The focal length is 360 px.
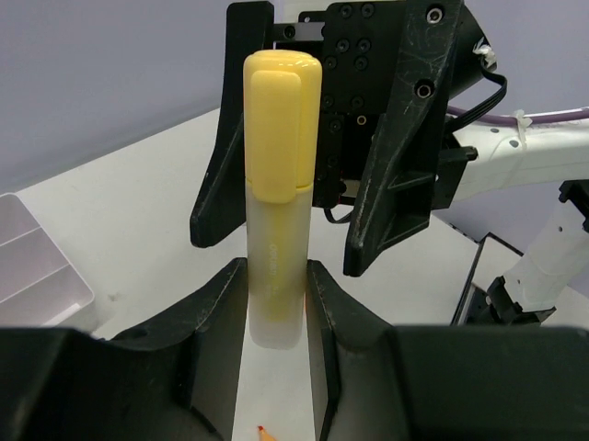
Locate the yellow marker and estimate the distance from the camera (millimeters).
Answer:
(281, 138), 106 millimeters

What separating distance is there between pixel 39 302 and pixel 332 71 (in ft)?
1.437

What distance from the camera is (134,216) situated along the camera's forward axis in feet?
2.011

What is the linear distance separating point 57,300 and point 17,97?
311mm

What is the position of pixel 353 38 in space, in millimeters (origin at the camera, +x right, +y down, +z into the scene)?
(29, -88, 166)

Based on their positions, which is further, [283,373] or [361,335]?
[283,373]

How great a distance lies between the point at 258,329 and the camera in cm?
15.2

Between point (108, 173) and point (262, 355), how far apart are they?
43.4cm

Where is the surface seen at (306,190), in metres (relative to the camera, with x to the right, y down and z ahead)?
(0.005, -0.012, 0.120)

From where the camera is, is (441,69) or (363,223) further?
(441,69)

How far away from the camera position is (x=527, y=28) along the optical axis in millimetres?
617

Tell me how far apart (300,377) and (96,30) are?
61.0 cm

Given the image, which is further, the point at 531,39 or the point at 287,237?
the point at 531,39

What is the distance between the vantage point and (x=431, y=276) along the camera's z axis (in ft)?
2.349

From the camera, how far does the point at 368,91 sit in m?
0.171

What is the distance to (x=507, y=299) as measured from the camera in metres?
0.561

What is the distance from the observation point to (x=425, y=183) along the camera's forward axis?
160mm

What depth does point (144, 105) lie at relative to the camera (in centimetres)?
73.4
